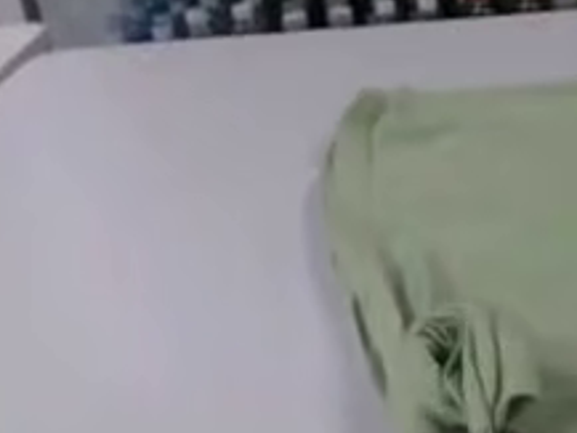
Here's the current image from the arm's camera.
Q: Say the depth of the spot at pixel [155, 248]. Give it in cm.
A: 38.0
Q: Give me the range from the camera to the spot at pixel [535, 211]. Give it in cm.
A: 33.1
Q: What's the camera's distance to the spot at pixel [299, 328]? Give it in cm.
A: 31.3
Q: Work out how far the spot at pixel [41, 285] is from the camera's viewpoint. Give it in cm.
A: 36.6
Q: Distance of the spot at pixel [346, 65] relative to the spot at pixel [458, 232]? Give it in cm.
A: 23.8
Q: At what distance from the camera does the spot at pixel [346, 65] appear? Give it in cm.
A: 54.2
